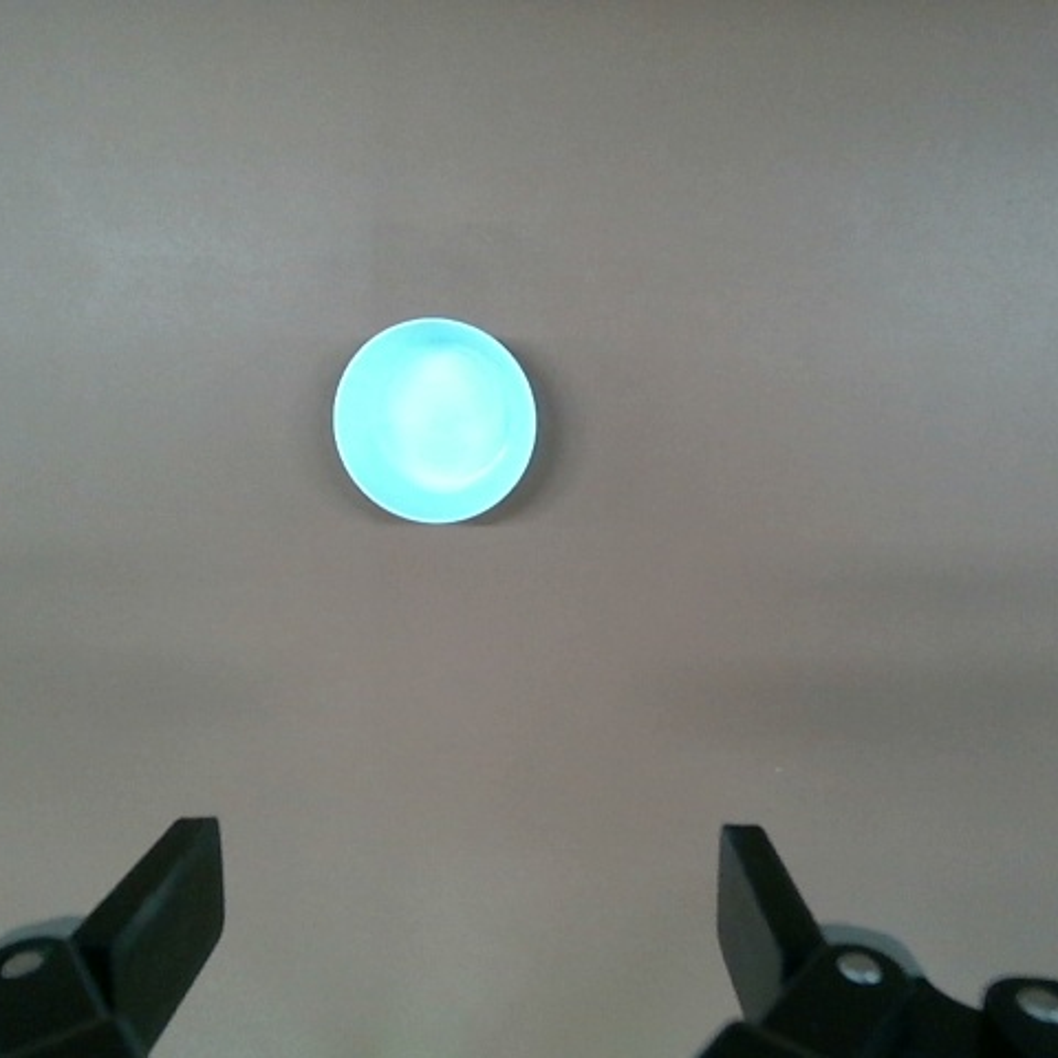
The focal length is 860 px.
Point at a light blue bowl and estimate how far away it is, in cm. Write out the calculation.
Location: (433, 406)
Endpoints: (434, 318), (434, 521)
Size in the image = 521 - 318 = 203 px
Real size ≈ 12.1 cm
Distance = focal length · real size / size in the image = 860 · 12.1 / 203 = 51.3 cm
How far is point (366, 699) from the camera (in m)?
0.58
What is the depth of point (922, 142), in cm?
50.3
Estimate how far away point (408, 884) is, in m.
0.61
